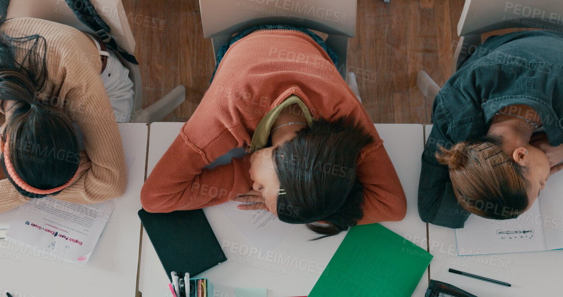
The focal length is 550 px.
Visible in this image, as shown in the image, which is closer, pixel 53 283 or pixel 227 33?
pixel 53 283

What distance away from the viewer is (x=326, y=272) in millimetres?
1513

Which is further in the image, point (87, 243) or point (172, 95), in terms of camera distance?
point (172, 95)

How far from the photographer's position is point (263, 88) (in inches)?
56.9

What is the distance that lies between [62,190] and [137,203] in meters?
0.21

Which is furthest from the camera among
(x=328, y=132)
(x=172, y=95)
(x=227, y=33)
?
(x=172, y=95)

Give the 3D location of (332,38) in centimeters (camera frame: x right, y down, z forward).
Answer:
(17, -37, 185)

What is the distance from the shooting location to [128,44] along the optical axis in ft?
5.85

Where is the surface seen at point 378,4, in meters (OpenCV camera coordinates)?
(0.46, -0.68, 2.62)

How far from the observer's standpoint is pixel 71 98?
1.54 m

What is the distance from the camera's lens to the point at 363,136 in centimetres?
142

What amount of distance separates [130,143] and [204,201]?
0.31m

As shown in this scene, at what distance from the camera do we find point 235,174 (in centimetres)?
156

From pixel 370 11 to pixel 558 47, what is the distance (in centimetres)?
122

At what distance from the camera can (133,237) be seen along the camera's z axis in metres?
1.57

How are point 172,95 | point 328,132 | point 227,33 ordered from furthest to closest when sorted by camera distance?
1. point 172,95
2. point 227,33
3. point 328,132

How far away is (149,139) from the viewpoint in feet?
5.48

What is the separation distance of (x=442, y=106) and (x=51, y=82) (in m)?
1.07

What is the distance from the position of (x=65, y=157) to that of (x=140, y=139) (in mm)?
316

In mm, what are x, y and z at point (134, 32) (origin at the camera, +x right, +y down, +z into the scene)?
(-682, -536, 2599)

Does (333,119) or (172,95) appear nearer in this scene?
(333,119)

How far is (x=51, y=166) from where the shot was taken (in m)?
1.36

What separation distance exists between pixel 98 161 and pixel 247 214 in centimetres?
44
